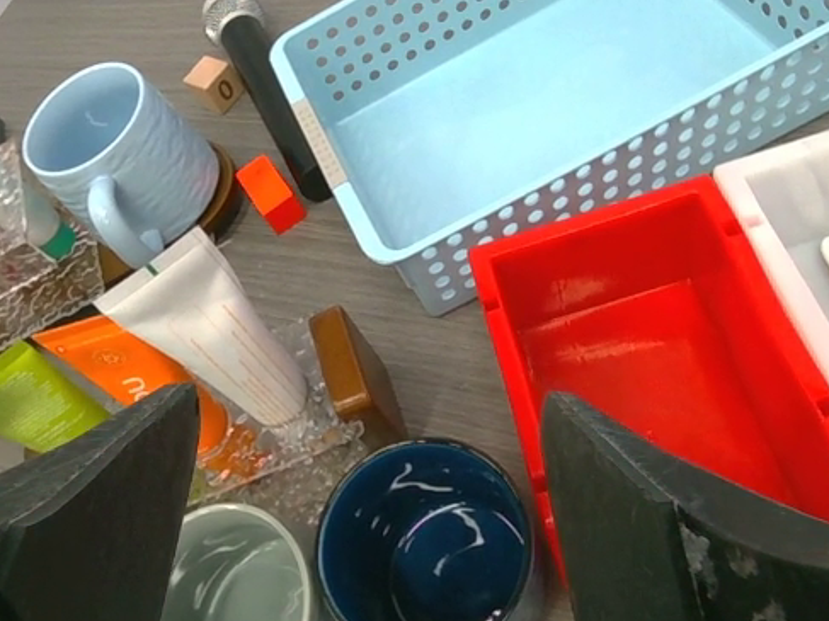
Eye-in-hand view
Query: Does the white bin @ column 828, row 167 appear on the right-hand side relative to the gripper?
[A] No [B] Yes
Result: B
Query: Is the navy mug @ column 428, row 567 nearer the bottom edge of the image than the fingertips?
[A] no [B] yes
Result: B
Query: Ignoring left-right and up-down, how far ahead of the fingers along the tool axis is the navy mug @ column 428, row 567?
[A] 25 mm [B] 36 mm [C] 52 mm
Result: C
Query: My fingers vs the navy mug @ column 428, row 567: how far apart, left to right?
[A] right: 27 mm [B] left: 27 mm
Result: A
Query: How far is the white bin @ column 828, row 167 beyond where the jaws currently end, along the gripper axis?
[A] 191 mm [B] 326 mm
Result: A
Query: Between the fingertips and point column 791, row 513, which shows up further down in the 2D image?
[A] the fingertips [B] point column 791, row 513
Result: B
